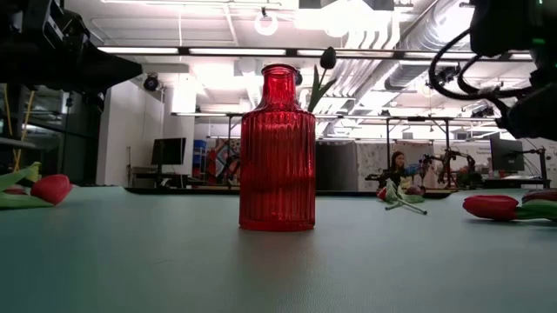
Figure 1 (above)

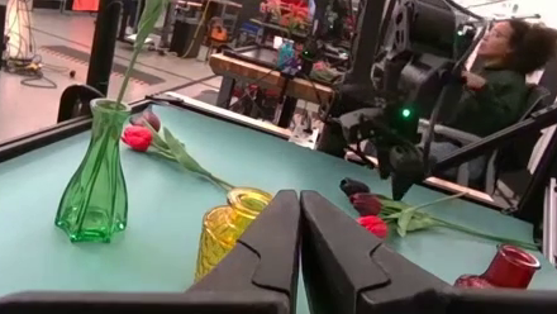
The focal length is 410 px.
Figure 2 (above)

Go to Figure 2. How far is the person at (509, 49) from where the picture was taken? around 202.3 cm
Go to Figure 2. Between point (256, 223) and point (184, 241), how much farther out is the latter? around 34.1 cm
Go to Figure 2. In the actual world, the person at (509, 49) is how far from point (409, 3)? around 181.3 cm
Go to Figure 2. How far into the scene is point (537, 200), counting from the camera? around 72.3 cm
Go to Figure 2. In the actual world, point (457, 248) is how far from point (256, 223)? around 56.4 cm
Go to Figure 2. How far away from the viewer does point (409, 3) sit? around 52.5 cm
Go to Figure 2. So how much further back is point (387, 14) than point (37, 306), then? around 65.7 cm
